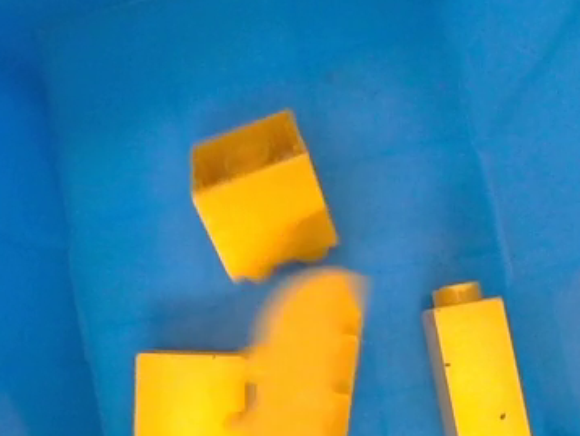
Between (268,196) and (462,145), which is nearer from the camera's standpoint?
(268,196)

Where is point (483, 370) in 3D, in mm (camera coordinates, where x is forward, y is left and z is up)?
(150, -45, -36)

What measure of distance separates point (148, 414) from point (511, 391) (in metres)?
0.093

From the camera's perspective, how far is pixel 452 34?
7.52 inches

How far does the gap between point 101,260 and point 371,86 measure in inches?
3.86

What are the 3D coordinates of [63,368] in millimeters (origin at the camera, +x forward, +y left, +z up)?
(173, 65, -43)

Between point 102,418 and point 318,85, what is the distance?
0.398 feet

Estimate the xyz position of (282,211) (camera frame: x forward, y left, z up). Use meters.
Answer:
(0.162, 0.002, 0.001)

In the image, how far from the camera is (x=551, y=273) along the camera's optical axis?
0.148 m

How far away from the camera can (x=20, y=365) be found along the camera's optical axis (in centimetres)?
15.1

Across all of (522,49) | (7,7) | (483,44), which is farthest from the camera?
(7,7)

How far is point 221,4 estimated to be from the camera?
204mm

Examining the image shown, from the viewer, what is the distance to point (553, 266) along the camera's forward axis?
146 mm

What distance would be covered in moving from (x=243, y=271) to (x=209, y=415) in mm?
41

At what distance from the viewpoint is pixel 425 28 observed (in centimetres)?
19.6

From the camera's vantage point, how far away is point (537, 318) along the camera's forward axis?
0.536 ft

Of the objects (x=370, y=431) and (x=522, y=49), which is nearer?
(x=522, y=49)

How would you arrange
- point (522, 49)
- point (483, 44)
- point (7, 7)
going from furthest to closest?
1. point (7, 7)
2. point (483, 44)
3. point (522, 49)

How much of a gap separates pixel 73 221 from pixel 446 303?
0.116 meters

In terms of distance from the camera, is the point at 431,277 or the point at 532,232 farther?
the point at 431,277

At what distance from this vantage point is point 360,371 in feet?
0.595

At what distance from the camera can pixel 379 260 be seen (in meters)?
0.186

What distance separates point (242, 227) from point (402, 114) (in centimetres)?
6.3
